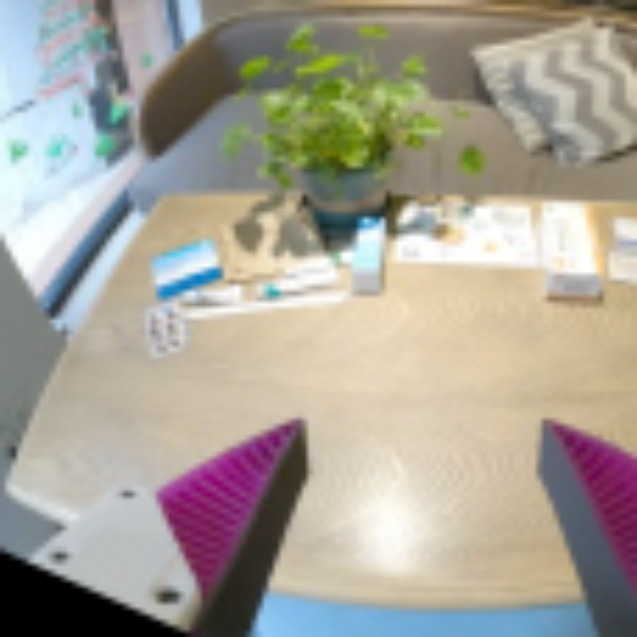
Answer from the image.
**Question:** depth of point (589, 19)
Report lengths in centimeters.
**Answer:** approx. 118.0 cm

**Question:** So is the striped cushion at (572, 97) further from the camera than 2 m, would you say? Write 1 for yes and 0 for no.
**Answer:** 0

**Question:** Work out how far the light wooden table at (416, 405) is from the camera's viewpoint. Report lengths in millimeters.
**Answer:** approx. 534 mm

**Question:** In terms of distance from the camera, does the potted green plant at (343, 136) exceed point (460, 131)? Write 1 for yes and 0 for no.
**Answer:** 0

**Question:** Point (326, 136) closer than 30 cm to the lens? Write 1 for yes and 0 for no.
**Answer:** 0

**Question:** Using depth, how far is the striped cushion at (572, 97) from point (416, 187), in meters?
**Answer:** approx. 0.533 m

